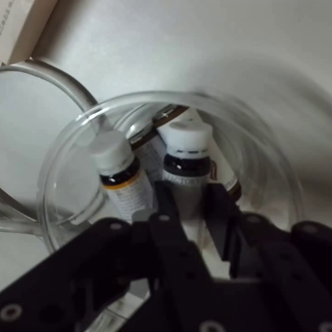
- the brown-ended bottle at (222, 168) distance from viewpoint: 20.6 centimetres
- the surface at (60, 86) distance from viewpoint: 21.4 centimetres
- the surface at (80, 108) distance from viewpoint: 21.6 centimetres
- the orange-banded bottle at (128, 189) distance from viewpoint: 17.5 centimetres
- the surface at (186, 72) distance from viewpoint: 20.0 centimetres
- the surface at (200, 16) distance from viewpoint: 18.9 centimetres
